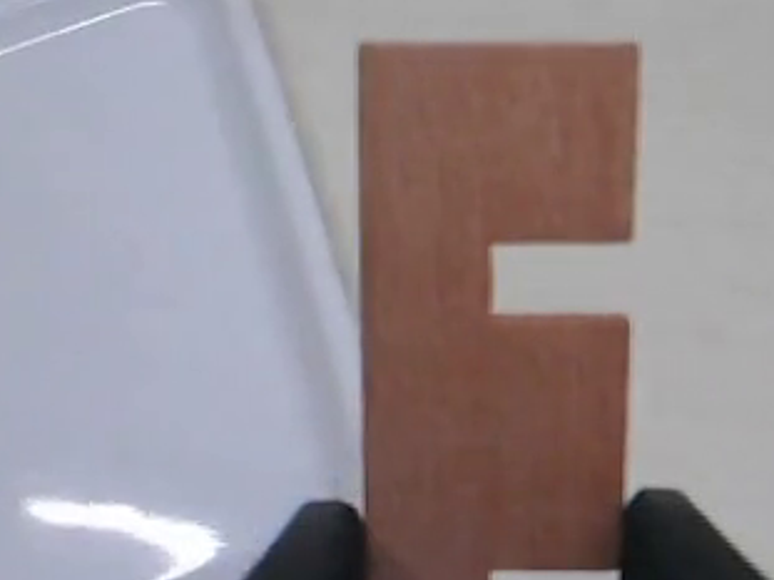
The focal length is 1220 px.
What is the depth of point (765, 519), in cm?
25.5
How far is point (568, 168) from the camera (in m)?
0.112
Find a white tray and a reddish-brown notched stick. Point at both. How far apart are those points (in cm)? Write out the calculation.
White tray: pixel (26, 327), depth ~ 30.3 cm
Reddish-brown notched stick: pixel (486, 302), depth ~ 11.4 cm
Offset in the image plane ~ 10.7 cm
Depth offset = 30.3 - 11.4 = 18.9 cm
Total distance = sqrt(offset in the image plane**2 + depth offset**2) = sqrt(10.7**2 + 18.9**2) = 21.7 cm
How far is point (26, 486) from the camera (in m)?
0.284
